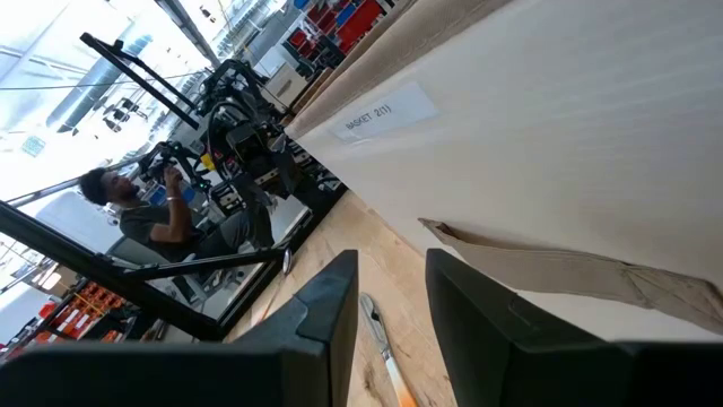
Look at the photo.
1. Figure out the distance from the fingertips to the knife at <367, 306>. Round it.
34 cm
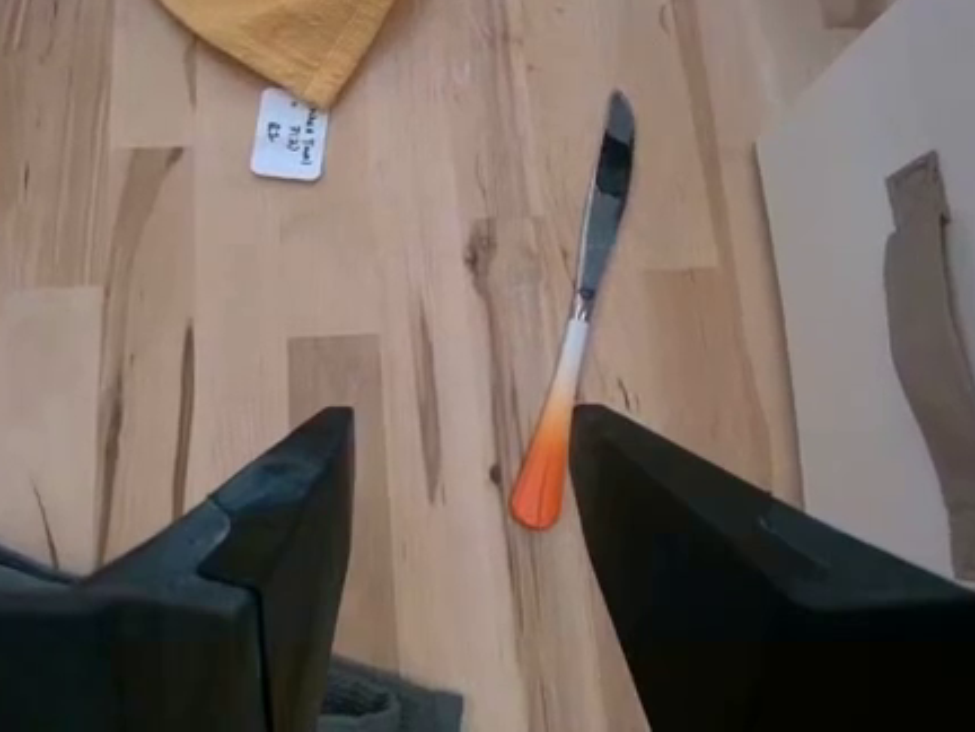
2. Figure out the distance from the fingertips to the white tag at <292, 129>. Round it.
30 cm
